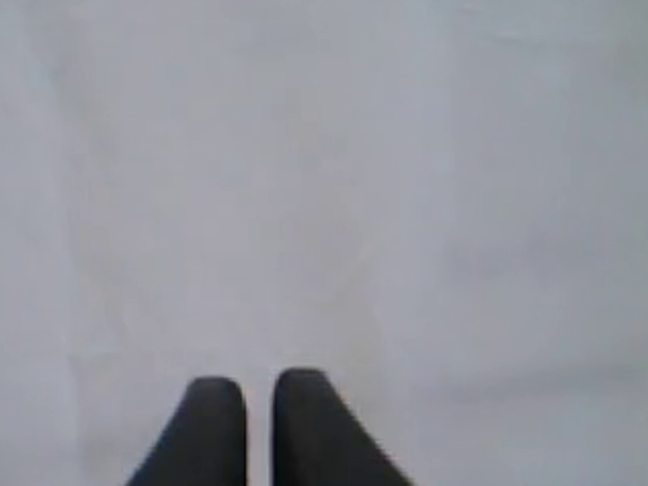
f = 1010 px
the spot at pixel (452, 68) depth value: 27.8 inches
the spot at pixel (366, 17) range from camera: 27.3 inches
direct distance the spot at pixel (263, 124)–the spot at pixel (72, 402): 9.7 inches
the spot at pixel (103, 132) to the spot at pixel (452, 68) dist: 9.6 inches
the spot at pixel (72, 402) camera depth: 28.5 inches
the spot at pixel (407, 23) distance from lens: 27.5 inches
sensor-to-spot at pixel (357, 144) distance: 27.9 inches
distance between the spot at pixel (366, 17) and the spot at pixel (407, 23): 1.1 inches
